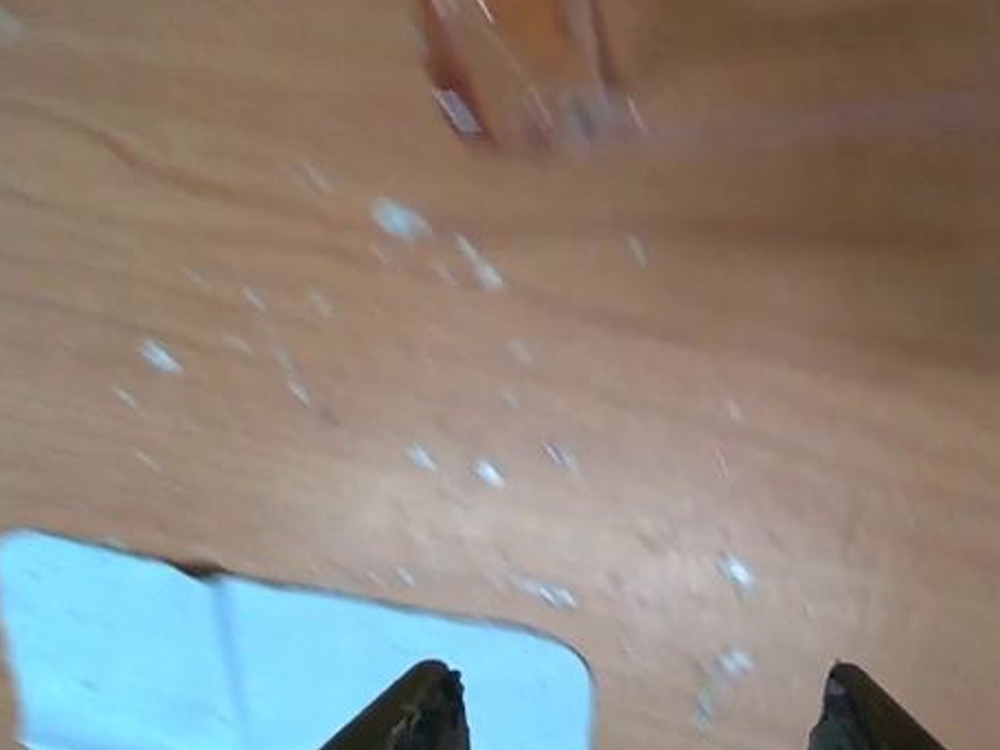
### How much left-right adjustment before the fingers are lined up with the light-blue cloth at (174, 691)?
[A] 9.9 cm to the left
[B] 9.9 cm to the right
[A] 9.9 cm to the left

### camera to the light-blue cloth distance pls
[A] 37.9 cm
[B] 18.3 cm
[C] 8.8 cm
[B] 18.3 cm

